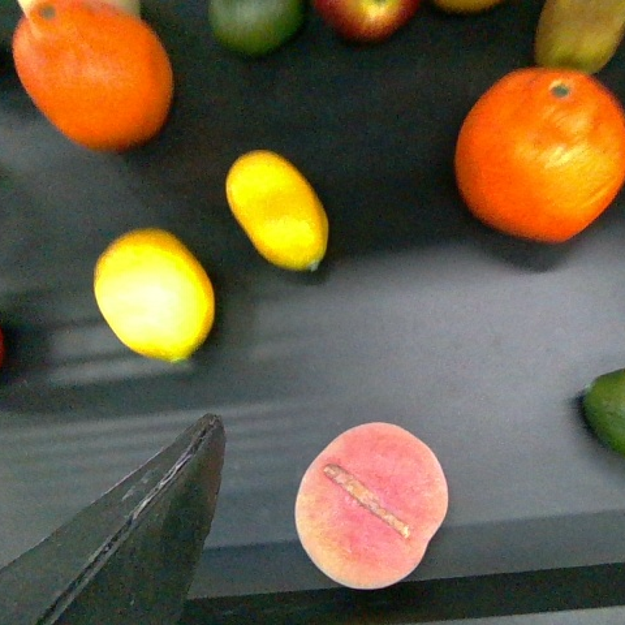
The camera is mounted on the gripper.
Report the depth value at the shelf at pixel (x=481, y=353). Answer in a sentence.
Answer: The shelf at pixel (x=481, y=353) lies at roughly 0.299 m from the camera.
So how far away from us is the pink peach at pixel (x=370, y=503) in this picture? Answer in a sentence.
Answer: The pink peach at pixel (x=370, y=503) appears at a camera distance of 0.251 m.
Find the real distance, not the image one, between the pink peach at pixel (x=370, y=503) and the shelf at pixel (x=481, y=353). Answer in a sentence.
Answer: Going straight from the pink peach at pixel (x=370, y=503) to the shelf at pixel (x=481, y=353) covers 0.104 m.
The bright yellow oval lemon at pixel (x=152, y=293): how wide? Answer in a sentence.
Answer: In reality, the bright yellow oval lemon at pixel (x=152, y=293) is 0.080 m wide.
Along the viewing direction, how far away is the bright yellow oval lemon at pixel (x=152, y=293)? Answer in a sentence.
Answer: The distance between the lens and the bright yellow oval lemon at pixel (x=152, y=293) is 0.284 m.
